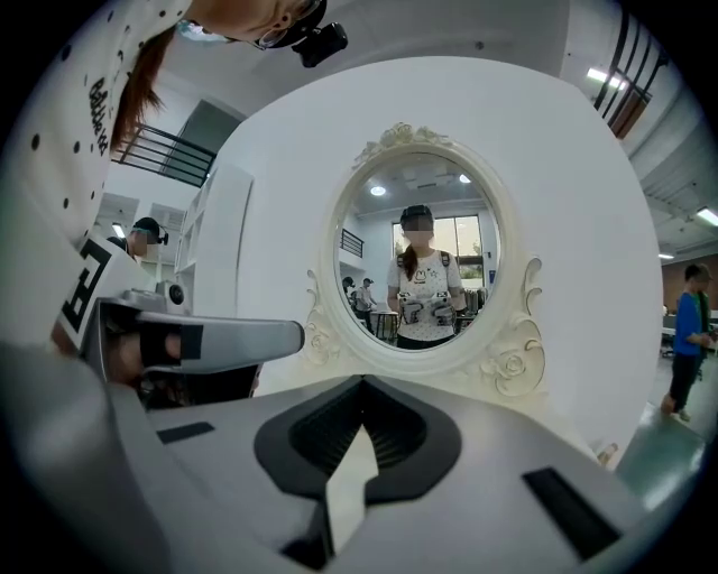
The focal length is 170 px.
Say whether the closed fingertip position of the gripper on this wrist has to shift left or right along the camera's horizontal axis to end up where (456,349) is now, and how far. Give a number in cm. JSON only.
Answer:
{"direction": "right", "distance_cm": 20.8}

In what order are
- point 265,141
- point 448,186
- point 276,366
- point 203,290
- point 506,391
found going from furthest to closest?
point 265,141 > point 203,290 > point 276,366 > point 448,186 > point 506,391

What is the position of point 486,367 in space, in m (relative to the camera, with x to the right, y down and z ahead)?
(0.268, 0.168, 0.295)

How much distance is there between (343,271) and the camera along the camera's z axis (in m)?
0.51

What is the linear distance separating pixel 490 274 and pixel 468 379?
24.0cm

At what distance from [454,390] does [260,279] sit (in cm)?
84.3

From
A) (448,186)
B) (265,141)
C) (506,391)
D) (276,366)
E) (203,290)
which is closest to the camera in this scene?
(506,391)

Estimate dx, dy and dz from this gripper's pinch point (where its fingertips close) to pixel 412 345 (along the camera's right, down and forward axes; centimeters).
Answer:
(13.1, 8.6, 28.6)

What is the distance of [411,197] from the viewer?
433 millimetres

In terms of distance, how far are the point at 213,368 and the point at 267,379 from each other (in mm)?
721

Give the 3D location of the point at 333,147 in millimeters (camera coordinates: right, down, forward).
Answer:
(-107, -549, 540)

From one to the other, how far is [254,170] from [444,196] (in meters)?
1.25

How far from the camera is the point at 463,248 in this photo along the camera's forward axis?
0.37 meters

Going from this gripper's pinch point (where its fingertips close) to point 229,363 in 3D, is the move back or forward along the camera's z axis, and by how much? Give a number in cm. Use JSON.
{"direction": "back", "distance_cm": 3.3}

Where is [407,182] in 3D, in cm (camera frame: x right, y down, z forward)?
(13.5, -31.0, 43.4)

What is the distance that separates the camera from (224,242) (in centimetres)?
81.8

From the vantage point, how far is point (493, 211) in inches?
12.33

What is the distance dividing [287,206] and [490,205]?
2.368 ft

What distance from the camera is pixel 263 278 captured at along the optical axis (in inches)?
28.23

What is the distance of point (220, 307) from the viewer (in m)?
0.81

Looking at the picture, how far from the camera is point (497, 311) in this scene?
0.941ft

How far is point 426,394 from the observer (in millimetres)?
74

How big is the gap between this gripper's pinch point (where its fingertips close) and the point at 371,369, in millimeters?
348

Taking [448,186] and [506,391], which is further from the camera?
[448,186]

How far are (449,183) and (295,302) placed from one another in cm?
61.0

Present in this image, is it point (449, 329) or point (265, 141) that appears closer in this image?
point (449, 329)

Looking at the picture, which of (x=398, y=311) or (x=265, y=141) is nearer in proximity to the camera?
(x=398, y=311)
